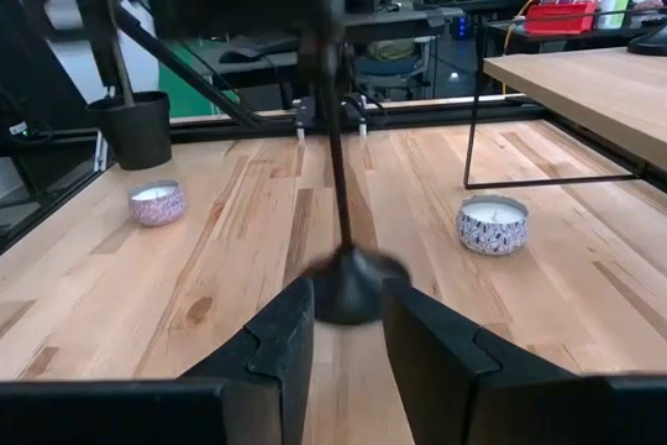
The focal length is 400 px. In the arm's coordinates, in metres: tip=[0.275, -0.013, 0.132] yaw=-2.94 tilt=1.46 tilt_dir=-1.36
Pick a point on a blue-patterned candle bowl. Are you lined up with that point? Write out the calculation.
Blue-patterned candle bowl: at (490, 215)
Going straight down, the gripper lands: below the picture
Error right in the picture ≈ 0.139 m
Error up in the picture ≈ 0.241 m
Picture right, in the arm's axes = (cos(yaw), sin(yaw)) = (cos(-2.94), sin(-2.94)) = (-0.980, -0.200)
Picture up, in the arm's axes = (-sin(yaw), cos(yaw)) = (0.200, -0.980)
Move = error right × picture right + error up × picture up = 0.139 × (-0.980, -0.200) + 0.241 × (0.200, -0.980) = (-0.088, -0.264) m
Goal = tip + move = (0.275, -0.013) + (-0.088, -0.264) = (0.187, -0.277) m
Distance to move = √((-0.088)² + (-0.264)²) = 0.278 m
Lined up (within 0.02 m)? 0.278 ≥ 0.02, so no
